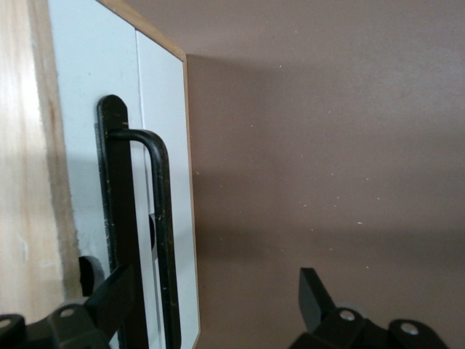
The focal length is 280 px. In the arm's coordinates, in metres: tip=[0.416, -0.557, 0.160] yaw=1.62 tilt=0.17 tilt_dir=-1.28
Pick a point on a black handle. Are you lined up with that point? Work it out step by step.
Black handle: pixel (154, 143)
Going straight down, the gripper lands at: (249, 211)
Error right in the image: about -0.036 m
Error up in the image: about 0.083 m
Image right, in the arm's axes = (cos(yaw), sin(yaw)) = (cos(1.62), sin(1.62)) = (-0.049, 0.999)
Image up, in the arm's axes = (-sin(yaw), cos(yaw)) = (-0.999, -0.049)
Move = error right * image right + error up * image up = -0.036 * (-0.049, 0.999) + 0.083 * (-0.999, -0.049) = (-0.081, -0.040) m
Goal = tip + move = (0.416, -0.557) + (-0.081, -0.040) = (0.335, -0.597) m
Distance to move = sqrt((-0.081)^2 + (-0.040)^2) = 0.090 m
Lined up (within 0.02 m)? 0.090 >= 0.02, so no
